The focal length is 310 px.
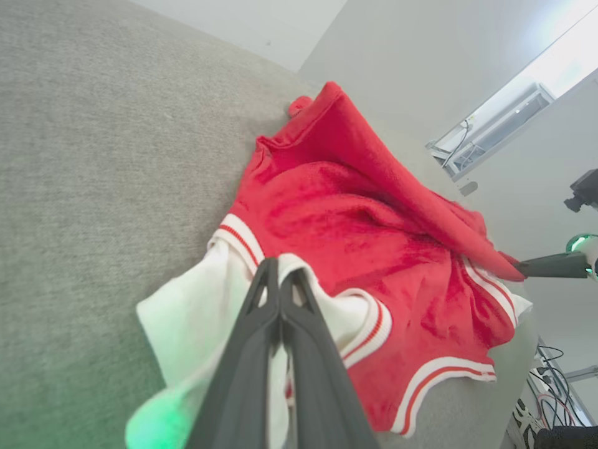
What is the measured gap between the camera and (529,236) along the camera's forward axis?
1.03m

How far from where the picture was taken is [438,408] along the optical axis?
8.59 inches

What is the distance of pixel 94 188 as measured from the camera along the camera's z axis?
0.14m

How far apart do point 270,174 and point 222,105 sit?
71 mm

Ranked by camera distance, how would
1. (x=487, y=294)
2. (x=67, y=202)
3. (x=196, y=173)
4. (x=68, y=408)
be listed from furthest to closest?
(x=487, y=294) > (x=196, y=173) > (x=67, y=202) > (x=68, y=408)

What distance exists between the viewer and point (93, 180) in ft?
0.45

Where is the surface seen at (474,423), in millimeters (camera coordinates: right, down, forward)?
(134, 152, 238)

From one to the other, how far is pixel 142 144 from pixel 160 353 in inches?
4.38

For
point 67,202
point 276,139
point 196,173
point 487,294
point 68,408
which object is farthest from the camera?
point 487,294

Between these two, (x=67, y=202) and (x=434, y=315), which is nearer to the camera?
(x=67, y=202)

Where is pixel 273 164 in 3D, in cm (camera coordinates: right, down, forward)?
(-1.9, -4.2, 21.5)

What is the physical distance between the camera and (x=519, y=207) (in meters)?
1.05

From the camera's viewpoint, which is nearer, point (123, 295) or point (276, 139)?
point (123, 295)

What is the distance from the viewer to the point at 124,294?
0.398 feet

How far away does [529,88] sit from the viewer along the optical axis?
1182 millimetres

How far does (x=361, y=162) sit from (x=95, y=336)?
0.611 feet

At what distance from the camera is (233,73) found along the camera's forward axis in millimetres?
271

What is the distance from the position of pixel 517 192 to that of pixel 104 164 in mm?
1230

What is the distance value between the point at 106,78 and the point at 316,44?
49.5cm

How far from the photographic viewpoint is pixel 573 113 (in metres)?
0.92

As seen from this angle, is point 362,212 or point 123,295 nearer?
point 123,295

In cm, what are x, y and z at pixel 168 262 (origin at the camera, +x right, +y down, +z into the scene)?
(-6.1, 1.8, 13.9)

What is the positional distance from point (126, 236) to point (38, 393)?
6.4 cm
